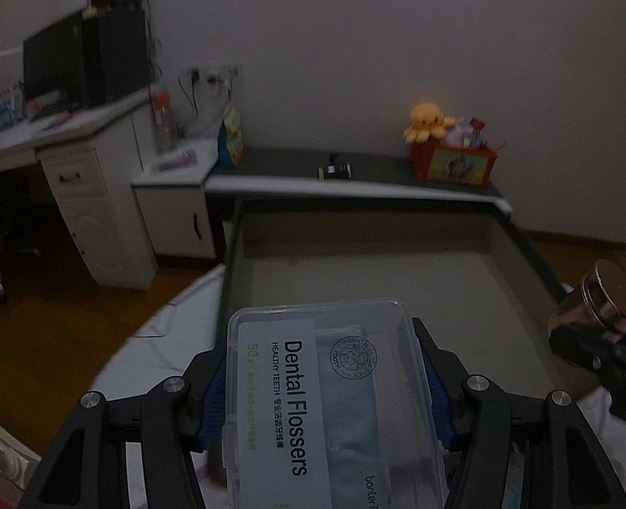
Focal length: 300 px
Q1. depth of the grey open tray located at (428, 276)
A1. 11.3 inches

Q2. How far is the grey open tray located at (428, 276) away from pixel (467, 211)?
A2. 3.5 inches

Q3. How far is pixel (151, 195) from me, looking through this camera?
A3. 39.8 inches

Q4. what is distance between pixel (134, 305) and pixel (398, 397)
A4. 50.4 inches

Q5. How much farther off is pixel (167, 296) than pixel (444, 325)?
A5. 35.8 inches

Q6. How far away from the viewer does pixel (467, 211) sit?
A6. 11.9 inches

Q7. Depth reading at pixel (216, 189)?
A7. 39.8 inches

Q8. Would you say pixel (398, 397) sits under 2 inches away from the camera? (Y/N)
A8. N

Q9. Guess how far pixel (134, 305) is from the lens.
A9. 43.2 inches

